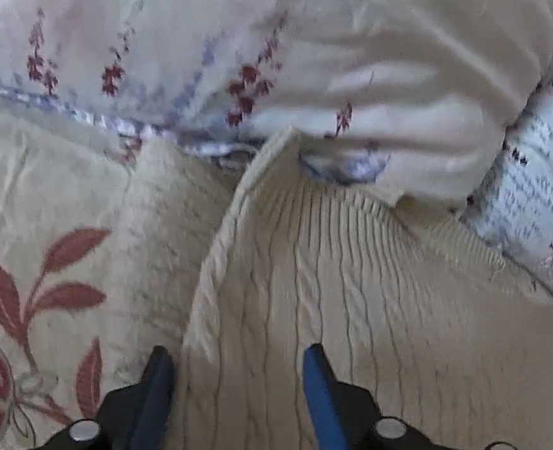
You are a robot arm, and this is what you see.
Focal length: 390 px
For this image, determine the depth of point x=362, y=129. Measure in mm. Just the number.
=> 211
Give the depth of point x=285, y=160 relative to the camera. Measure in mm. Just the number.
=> 204
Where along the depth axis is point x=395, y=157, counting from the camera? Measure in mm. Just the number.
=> 232
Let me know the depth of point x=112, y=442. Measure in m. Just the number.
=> 0.068
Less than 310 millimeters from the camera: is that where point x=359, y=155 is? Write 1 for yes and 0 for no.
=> 1
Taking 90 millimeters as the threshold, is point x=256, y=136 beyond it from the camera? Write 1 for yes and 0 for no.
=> 1
